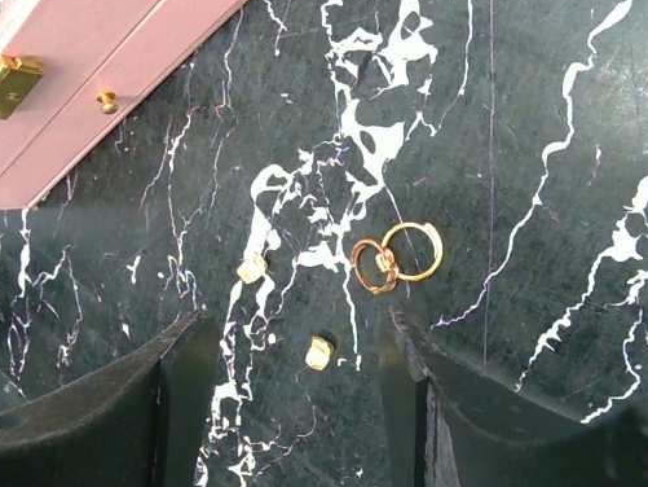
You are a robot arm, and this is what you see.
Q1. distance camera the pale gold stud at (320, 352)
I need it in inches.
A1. It's roughly 9.0 in from the lens.

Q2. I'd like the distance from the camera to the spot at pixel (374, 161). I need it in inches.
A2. That's 8.3 in.

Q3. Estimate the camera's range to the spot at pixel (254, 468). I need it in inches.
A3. It's 10.2 in away.

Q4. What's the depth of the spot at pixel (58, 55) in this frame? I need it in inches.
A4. It's roughly 8.4 in from the lens.

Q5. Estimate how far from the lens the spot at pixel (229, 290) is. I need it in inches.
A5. It's roughly 10.1 in from the lens.

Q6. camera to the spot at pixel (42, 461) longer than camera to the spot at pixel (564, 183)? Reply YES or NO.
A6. NO

